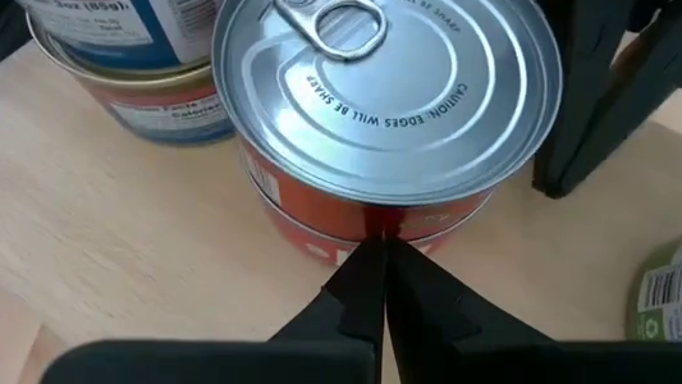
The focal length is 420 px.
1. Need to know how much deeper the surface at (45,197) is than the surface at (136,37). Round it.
5 cm
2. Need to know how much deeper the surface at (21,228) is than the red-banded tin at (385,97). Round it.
6 cm
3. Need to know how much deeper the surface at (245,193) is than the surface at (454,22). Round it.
5 cm
